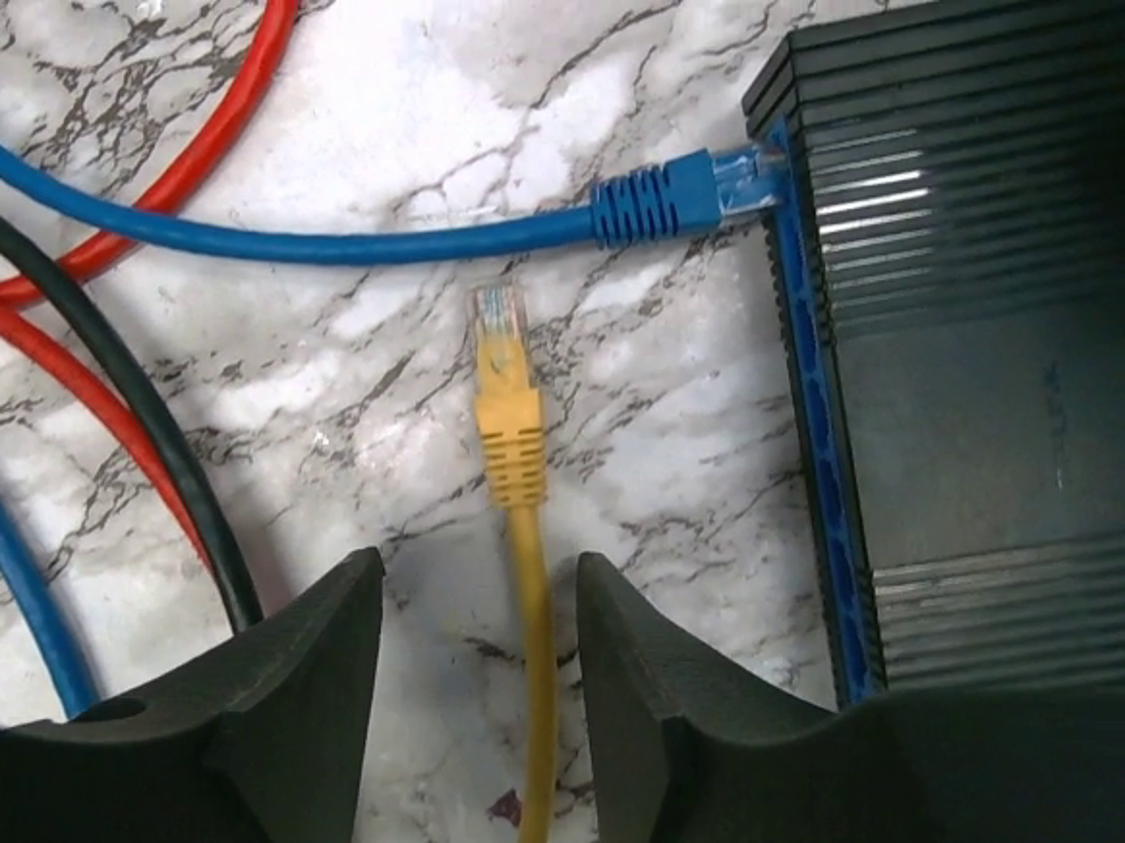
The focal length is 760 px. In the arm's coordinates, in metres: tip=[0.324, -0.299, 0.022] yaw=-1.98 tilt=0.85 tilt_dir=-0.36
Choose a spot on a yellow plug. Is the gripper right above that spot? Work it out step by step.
Yellow plug: pixel (509, 401)
Spot straight below the gripper: (481, 564)
Error right in the picture ≈ 0.007 m
Error up in the picture ≈ 0.032 m
Picture right, in the arm's axes = (cos(yaw), sin(yaw)) = (cos(-1.98), sin(-1.98)) = (-0.398, -0.917)
Picture up, in the arm's axes = (-sin(yaw), cos(yaw)) = (0.917, -0.398)
Move = error right × picture right + error up × picture up = 0.007 × (-0.398, -0.917) + 0.032 × (0.917, -0.398) = (0.027, -0.019) m
Goal = tip + move = (0.324, -0.299) + (0.027, -0.019) = (0.351, -0.318) m
Distance to move = √(0.027² + (-0.019)²) = 0.033 m
Lined up (within 0.02 m)? 0.033 ≥ 0.02, so no
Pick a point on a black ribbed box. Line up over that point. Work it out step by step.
Black ribbed box: pixel (955, 126)
Spot straight below the gripper: (481, 564)
Error right in the picture ≈ 0.079 m
Error up in the picture ≈ 0.075 m
Picture right, in the arm's axes = (cos(yaw), sin(yaw)) = (cos(-1.98), sin(-1.98)) = (-0.398, -0.917)
Picture up, in the arm's axes = (-sin(yaw), cos(yaw)) = (0.917, -0.398)
Move = error right × picture right + error up × picture up = 0.079 × (-0.398, -0.917) + 0.075 × (0.917, -0.398) = (0.037, -0.102) m
Goal = tip + move = (0.324, -0.299) + (0.037, -0.102) = (0.361, -0.401) m
Distance to move = √(0.037² + (-0.102)²) = 0.109 m
Already lined up (within 0.02 m)? 0.109 ≥ 0.02, so no
